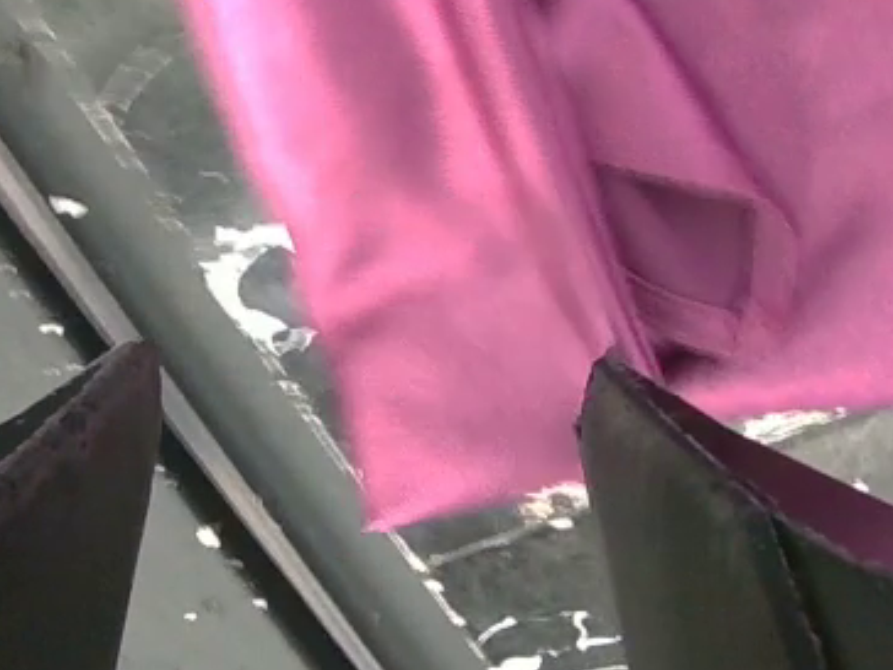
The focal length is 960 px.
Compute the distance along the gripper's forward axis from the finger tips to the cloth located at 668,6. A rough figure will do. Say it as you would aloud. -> five centimetres
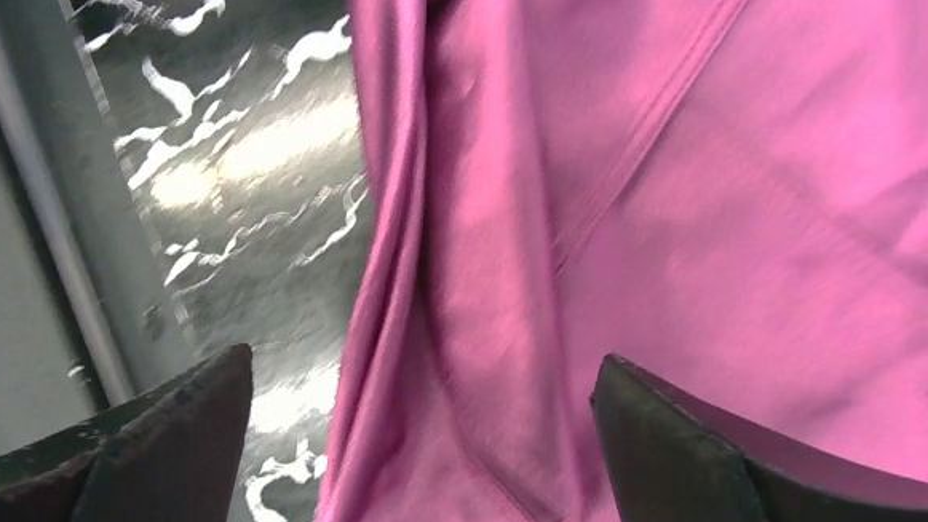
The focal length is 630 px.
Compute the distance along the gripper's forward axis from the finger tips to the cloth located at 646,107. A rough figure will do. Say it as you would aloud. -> eight centimetres
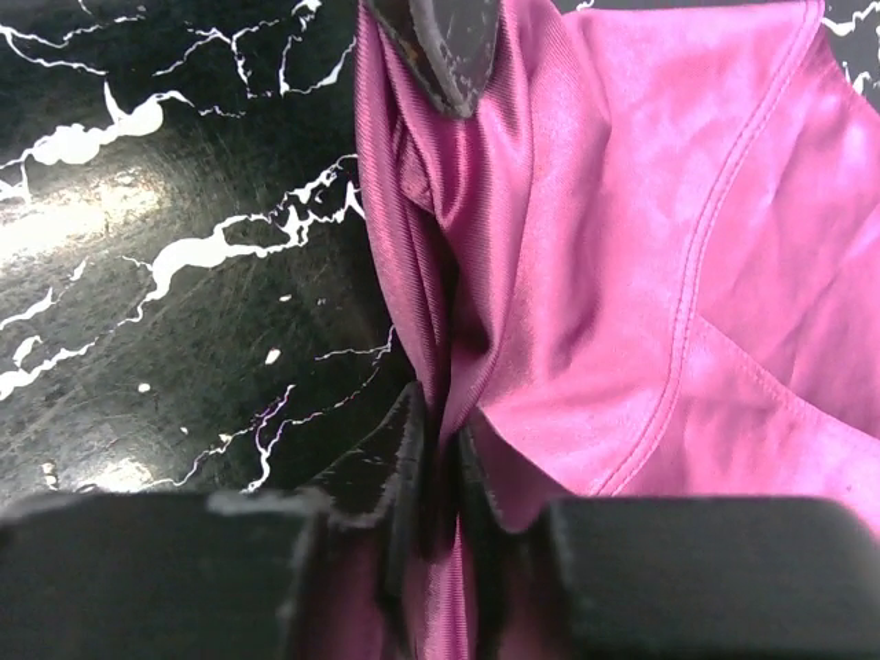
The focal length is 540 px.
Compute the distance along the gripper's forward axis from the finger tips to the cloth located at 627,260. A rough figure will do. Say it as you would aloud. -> five centimetres
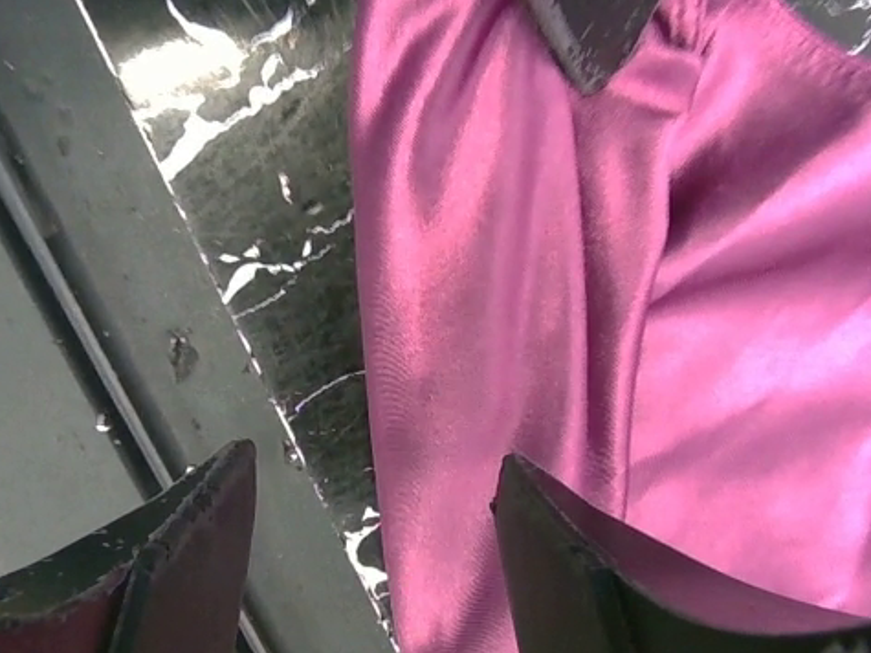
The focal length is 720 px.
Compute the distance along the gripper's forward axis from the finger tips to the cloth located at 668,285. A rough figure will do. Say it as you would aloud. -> five centimetres
